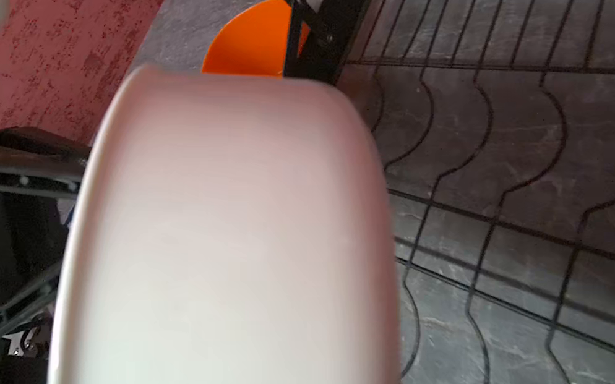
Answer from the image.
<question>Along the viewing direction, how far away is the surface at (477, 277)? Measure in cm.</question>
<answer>About 25.8 centimetres.</answer>
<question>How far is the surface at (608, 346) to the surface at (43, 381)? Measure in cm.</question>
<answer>That's roughly 22.9 centimetres.</answer>
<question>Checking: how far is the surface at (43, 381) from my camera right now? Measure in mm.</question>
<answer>Depth: 86 millimetres.</answer>
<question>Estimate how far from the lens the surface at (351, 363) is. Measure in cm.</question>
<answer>About 6.6 centimetres from the camera.</answer>
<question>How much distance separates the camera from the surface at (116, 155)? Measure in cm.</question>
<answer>Looks like 6.5 centimetres.</answer>
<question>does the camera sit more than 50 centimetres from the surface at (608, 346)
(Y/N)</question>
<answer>N</answer>
